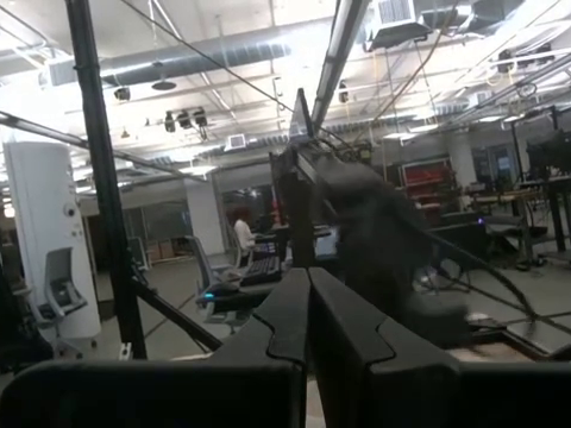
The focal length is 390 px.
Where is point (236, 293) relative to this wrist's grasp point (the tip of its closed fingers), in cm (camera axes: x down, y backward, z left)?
(24.4, -116.6, 17.1)

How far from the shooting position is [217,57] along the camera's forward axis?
3.248m

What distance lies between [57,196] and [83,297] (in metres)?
0.957

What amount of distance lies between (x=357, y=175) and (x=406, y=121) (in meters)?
4.690

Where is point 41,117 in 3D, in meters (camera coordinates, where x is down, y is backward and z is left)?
(-0.868, -3.348, 2.189)

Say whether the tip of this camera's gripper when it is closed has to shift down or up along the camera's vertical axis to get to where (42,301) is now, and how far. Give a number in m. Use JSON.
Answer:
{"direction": "down", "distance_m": 0.751}

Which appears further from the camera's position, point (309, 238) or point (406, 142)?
point (406, 142)

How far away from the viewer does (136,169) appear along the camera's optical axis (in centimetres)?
458.6

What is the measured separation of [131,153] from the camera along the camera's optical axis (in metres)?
4.586

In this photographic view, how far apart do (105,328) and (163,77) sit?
2.456 meters

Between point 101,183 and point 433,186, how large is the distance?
14.861 ft

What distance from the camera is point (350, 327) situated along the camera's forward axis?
0.231 feet

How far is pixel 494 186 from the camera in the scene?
15.476 ft

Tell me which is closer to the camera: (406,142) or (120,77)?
(120,77)

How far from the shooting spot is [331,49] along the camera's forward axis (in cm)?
319.9

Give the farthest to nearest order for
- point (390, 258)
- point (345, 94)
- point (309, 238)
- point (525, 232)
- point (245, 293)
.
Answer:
point (345, 94), point (525, 232), point (245, 293), point (309, 238), point (390, 258)

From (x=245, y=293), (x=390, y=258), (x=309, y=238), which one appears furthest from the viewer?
(x=245, y=293)

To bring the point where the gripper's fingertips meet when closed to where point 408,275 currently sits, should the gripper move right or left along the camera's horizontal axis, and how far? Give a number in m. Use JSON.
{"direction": "right", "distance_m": 0.108}

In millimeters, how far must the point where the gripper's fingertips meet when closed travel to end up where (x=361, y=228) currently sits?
267

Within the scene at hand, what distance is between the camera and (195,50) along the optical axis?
3.170 metres

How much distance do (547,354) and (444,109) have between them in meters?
4.652

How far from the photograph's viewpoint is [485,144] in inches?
187.06

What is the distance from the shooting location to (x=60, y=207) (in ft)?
11.236

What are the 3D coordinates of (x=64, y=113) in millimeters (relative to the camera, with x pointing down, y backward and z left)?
(-928, -3466, 2038)

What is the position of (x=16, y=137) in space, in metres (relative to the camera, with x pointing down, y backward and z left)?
(-0.689, -3.346, 2.421)

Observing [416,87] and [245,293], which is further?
[416,87]

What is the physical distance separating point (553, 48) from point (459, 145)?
1406mm
